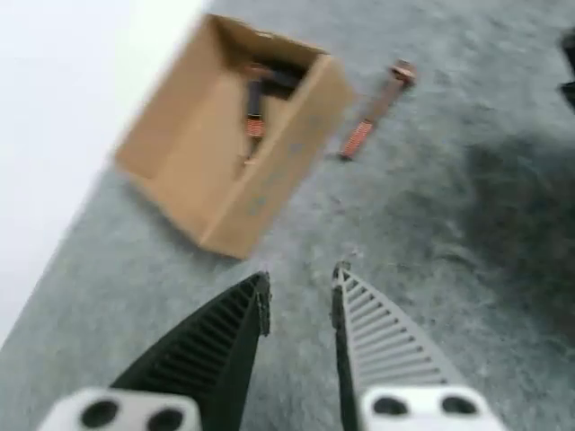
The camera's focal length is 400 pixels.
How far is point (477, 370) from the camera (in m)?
0.216
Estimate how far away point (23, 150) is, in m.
0.379
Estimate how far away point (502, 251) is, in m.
0.226
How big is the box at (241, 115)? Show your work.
True size ≈ 16.3 cm
Edges: (172, 222), (291, 39)
Size in the image = √((291 − 172)² + (222 − 39)²) = 218 px
